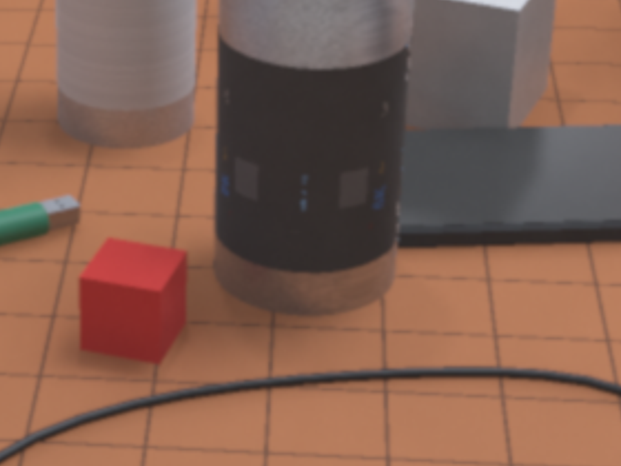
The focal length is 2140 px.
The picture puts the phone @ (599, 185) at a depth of 71.7 cm.
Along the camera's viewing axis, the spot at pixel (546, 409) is 61.3 cm out.
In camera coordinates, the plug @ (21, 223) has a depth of 67.9 cm.
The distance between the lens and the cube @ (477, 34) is 74.3 cm.
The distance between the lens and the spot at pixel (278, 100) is 61.9 cm.
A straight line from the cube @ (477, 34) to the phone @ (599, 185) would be 7.0 cm long.
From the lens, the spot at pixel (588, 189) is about 71.4 cm away.
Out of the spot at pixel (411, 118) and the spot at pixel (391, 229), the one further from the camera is the spot at pixel (411, 118).
